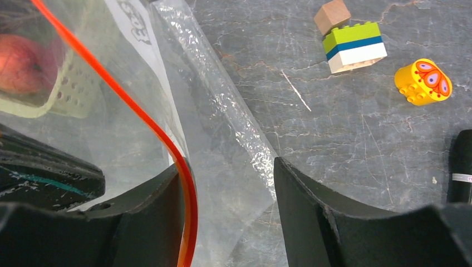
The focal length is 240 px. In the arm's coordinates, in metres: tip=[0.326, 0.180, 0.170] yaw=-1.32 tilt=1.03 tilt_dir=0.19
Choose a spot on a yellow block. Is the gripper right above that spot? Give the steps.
Yellow block: pixel (423, 83)
Going straight down, the gripper lands at: (221, 165)
Gap right in the image ≈ 0.262 m
Gap up in the image ≈ 0.104 m
Image right, in the arm's axes = (cos(yaw), sin(yaw)) = (cos(-1.32), sin(-1.32)) = (0.248, -0.969)
Image up, in the arm's axes = (-sin(yaw), cos(yaw)) = (0.969, 0.248)
Move = gap right × image right + gap up × image up = 0.262 × (0.248, -0.969) + 0.104 × (0.969, 0.248) = (0.166, -0.228) m
Goal = tip + move = (0.326, 0.180) + (0.166, -0.228) = (0.492, -0.048) m
Distance to move = √(0.166² + (-0.228)²) = 0.282 m
Lined up (within 0.02 m)? 0.282 ≥ 0.02, so no
